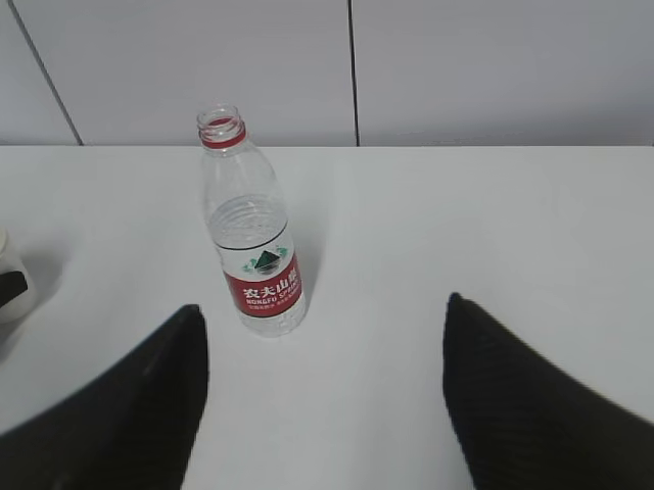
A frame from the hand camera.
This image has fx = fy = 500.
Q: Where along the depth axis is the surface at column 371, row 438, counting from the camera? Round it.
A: 40 cm.
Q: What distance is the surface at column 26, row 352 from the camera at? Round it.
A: 47 cm.
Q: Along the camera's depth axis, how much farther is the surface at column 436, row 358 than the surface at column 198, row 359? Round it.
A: 33 cm.
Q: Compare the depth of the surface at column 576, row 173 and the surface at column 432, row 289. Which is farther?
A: The surface at column 576, row 173.
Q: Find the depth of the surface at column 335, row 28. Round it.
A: 59 cm.
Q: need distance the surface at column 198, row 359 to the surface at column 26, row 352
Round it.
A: 45 cm.
